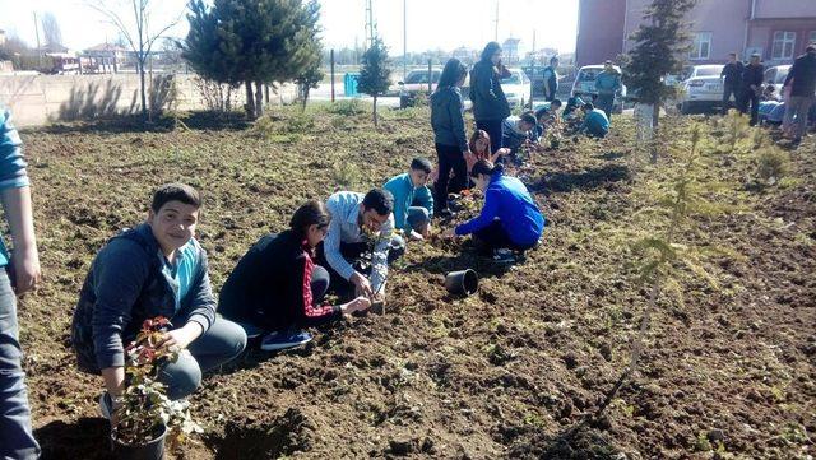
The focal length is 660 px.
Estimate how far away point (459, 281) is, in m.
4.758
